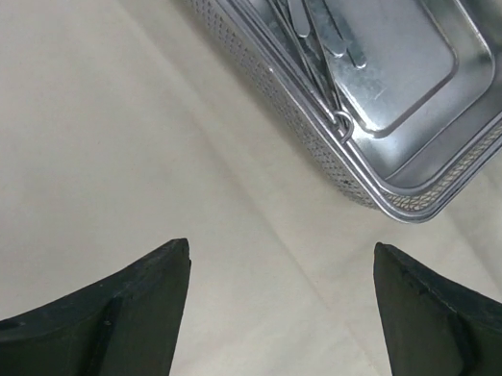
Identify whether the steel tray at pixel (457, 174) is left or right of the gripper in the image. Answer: right
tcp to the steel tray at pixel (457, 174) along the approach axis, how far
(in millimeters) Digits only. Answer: 81
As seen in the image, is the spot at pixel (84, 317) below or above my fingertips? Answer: below
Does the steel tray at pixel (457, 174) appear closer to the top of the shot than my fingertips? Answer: yes
